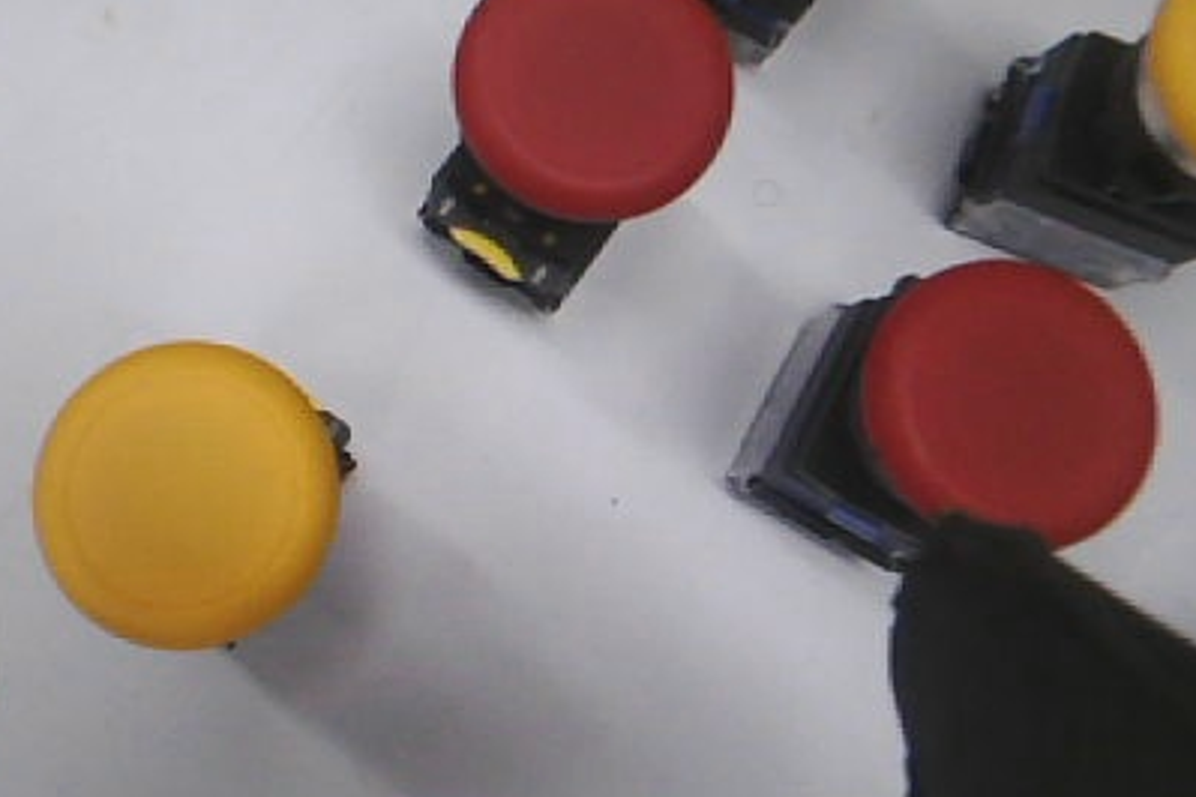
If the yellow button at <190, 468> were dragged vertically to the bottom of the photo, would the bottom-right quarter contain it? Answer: No
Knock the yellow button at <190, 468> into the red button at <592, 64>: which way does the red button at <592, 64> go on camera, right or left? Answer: Right
